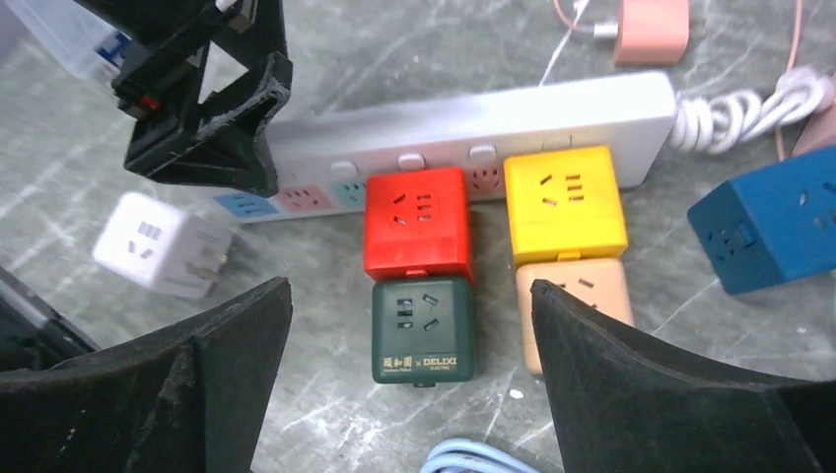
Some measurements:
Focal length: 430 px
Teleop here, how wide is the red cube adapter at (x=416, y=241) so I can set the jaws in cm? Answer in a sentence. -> The width across the red cube adapter at (x=416, y=241) works out to 5.9 cm.
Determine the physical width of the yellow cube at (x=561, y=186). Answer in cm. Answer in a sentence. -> In reality, the yellow cube at (x=561, y=186) is 5.9 cm wide.
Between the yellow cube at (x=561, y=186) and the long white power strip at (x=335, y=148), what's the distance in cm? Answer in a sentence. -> The distance from the yellow cube at (x=561, y=186) to the long white power strip at (x=335, y=148) is 13.1 cm.
